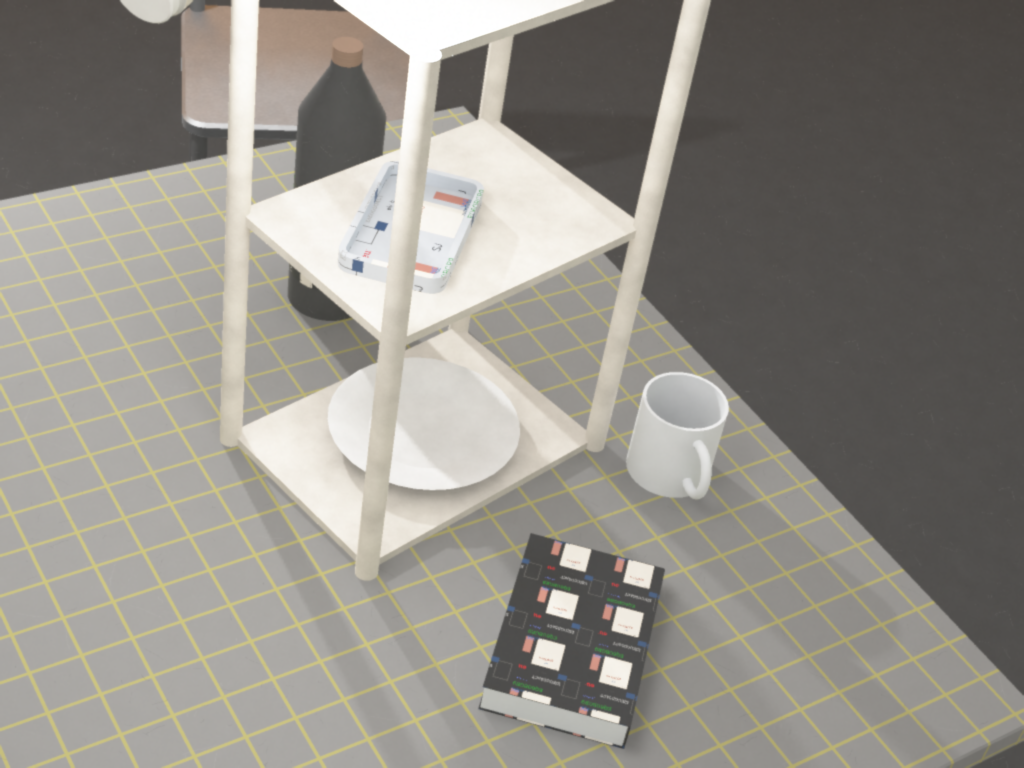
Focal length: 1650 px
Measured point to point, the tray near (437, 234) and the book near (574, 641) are 1.2 ft apart.
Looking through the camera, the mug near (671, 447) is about 5.2 ft away.
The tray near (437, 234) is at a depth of 4.7 ft.
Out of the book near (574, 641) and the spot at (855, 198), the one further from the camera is the spot at (855, 198).
